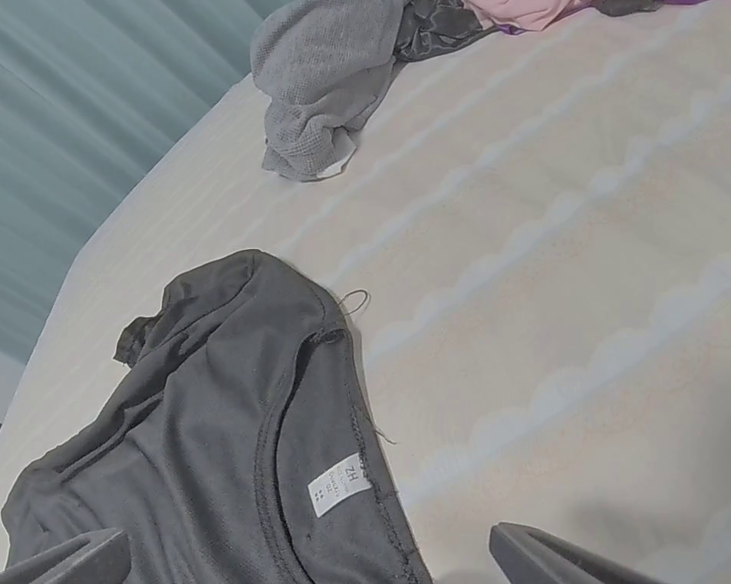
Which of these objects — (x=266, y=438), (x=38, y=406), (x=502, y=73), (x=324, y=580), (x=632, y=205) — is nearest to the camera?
(x=324, y=580)

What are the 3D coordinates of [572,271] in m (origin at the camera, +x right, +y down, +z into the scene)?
(0.096, -0.011, 0.178)

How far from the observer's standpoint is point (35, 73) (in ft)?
3.578

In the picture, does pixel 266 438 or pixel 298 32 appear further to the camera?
pixel 298 32

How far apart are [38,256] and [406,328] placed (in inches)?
83.53

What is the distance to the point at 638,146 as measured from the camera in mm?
193

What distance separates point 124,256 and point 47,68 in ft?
3.645

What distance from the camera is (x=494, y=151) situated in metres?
0.256

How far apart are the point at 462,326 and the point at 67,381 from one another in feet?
2.082

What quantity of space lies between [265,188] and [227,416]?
10.90 inches

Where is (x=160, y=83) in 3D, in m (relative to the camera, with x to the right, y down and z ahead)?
(-0.732, -0.802, 1.285)

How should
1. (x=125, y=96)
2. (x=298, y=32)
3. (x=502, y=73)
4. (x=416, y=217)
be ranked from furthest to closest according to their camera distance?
(x=125, y=96) > (x=298, y=32) > (x=502, y=73) > (x=416, y=217)

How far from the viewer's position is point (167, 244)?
0.556 metres

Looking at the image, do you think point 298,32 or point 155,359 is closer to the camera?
point 155,359

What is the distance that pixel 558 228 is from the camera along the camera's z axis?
0.642 feet

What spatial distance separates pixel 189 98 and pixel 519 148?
1491 mm

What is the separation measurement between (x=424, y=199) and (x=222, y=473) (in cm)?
21.9

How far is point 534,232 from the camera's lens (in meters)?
0.202

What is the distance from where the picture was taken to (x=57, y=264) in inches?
63.97

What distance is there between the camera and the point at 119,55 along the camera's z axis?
3.835ft

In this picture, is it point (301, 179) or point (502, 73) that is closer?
point (502, 73)

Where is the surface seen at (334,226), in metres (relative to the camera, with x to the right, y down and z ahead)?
(-0.023, -0.051, 0.307)

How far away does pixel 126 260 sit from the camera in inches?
26.72
